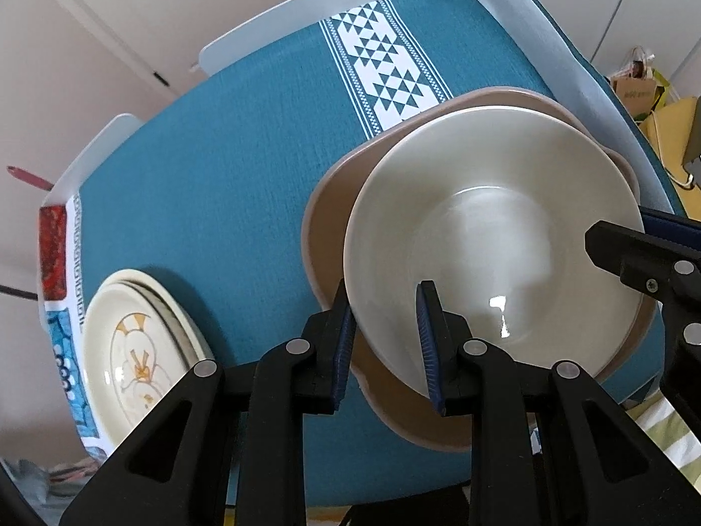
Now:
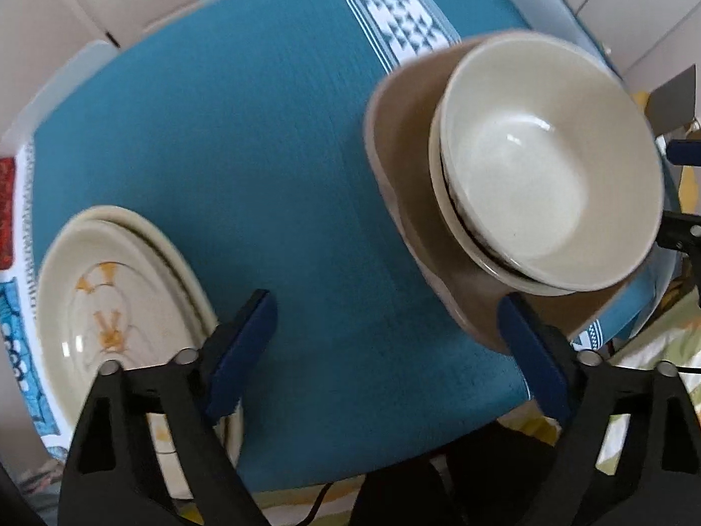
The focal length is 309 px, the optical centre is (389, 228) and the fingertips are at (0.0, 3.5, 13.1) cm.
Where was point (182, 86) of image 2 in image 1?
[193, 159]
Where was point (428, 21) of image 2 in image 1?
[416, 74]
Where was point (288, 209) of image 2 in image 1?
[279, 280]
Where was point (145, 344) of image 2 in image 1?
[167, 379]
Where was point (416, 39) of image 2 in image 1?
[401, 98]
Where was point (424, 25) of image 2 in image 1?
[411, 80]
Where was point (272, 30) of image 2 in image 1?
[265, 102]
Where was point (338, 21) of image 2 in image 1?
[325, 86]
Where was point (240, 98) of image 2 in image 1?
[239, 172]
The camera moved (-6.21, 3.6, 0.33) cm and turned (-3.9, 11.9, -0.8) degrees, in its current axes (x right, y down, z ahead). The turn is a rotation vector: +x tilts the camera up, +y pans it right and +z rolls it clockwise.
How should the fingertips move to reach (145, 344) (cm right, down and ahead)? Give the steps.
Same point in image 1: (167, 379)
Lens distortion: too large to triangulate
Estimated depth: about 15.2 cm
Right of the camera: about -17.0 cm
Down from the camera: about 8.0 cm
From the fingertips = (right, down, depth) - fingertips = (-17.0, 8.0, 15.2) - (0.0, 3.5, 13.1) = (-17.0, 4.5, 2.1) cm
Between the fingers? no
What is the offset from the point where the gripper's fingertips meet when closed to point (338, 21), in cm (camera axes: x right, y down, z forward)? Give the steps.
Same point in image 1: (325, 86)
Lens distortion: noticeable, but triangulation still works here
Without the rotation = (325, 86) rotated by (3.9, -11.9, 0.8) degrees = (253, 47)
Shift in x = 253 - 338 = -85 px
Pixels from centre = 253 - 389 = -136 px
Depth = (focal length * move right - pixels from centre * move ahead) / shift = (309 * (-6.21) - (-136) * 0.33) / (-85) = (-1918.89 - (-44.88)) / (-85) = -1874.01 / (-85) = 22.0 cm
Right of the camera: about -4.5 cm
Down from the camera: about -17.8 cm
From the fingertips = (right, down, depth) - fingertips = (-4.5, -17.8, 22.0) - (0.0, 3.5, 13.1) = (-4.5, -21.3, 8.9) cm
Between the fingers? no
